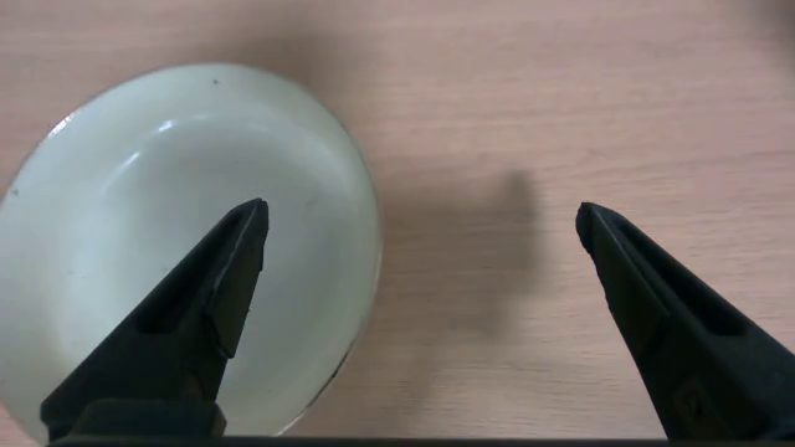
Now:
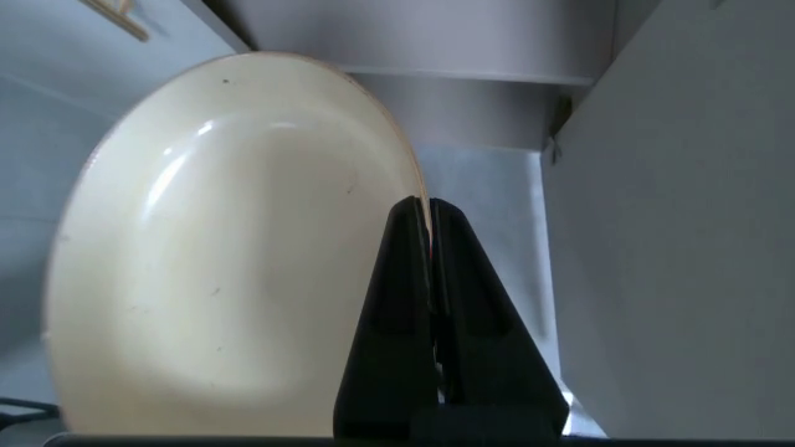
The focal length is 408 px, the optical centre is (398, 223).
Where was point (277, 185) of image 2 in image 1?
out of view
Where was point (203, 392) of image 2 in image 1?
out of view
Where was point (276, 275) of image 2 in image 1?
out of view
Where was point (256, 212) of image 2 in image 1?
out of view
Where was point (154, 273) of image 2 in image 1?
out of view
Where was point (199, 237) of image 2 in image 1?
out of view
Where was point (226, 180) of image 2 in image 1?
out of view
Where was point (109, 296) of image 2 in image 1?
out of view
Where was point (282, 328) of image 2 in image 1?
out of view
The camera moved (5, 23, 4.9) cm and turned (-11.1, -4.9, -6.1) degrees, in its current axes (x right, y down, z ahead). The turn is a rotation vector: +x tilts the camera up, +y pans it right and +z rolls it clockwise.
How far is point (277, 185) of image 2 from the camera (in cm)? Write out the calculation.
Same point in image 1: out of view, so can't triangulate
Estimated depth ≈ 18.0 cm
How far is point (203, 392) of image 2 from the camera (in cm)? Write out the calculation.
Same point in image 1: out of view, so can't triangulate
Estimated depth ≈ 16.8 cm
